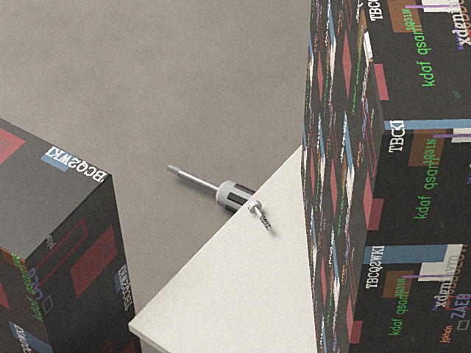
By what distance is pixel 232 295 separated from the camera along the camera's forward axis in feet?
1.45

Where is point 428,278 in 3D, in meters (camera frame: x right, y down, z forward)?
(0.058, 0.030, 0.273)

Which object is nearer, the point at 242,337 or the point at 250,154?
the point at 242,337

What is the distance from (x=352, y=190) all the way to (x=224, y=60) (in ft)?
1.53

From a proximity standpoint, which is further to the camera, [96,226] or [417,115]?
[96,226]

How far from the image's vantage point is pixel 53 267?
42.4 centimetres

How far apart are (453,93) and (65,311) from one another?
0.27m

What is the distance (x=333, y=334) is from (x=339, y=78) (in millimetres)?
100

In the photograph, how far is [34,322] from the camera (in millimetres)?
445

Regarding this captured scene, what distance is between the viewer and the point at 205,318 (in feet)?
1.42

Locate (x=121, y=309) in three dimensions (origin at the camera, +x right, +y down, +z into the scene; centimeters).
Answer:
(-6.3, 7.4, 50.7)

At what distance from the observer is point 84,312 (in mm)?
470

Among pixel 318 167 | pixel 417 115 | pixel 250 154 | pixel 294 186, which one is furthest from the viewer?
pixel 250 154

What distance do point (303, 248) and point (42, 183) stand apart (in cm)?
13.3

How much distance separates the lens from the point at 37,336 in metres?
0.46

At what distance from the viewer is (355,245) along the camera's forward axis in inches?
11.00

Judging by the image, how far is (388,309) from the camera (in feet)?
0.94

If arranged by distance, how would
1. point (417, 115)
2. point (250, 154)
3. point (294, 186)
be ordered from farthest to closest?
point (250, 154) → point (294, 186) → point (417, 115)

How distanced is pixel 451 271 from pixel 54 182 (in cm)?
22.1

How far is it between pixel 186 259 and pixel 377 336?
1.054 ft

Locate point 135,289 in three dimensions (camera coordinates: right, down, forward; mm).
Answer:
(-65, 73, 593)

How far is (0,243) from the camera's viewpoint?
16.05 inches

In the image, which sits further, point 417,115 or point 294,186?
point 294,186
